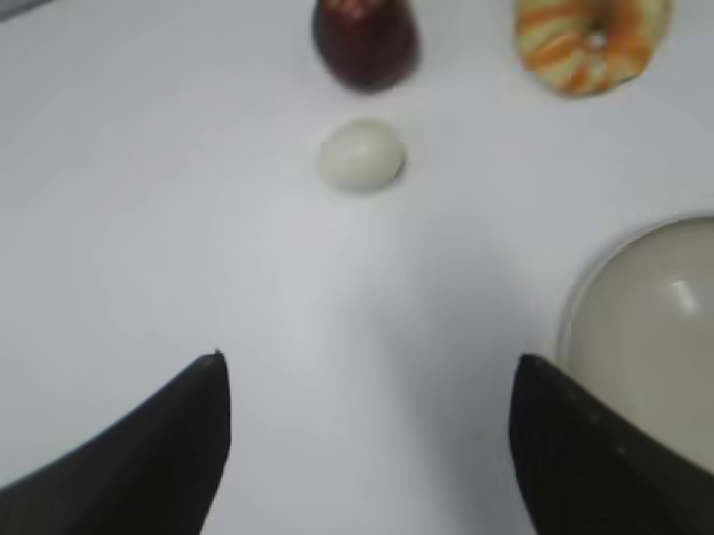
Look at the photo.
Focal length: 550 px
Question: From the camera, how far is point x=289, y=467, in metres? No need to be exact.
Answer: around 0.36 m

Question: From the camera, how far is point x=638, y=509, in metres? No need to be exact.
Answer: around 0.07 m

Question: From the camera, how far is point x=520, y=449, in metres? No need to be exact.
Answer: around 0.11 m

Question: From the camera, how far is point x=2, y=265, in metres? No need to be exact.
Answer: around 0.38 m

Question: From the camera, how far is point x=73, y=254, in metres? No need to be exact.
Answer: around 0.37 m

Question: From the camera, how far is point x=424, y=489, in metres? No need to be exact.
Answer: around 0.35 m

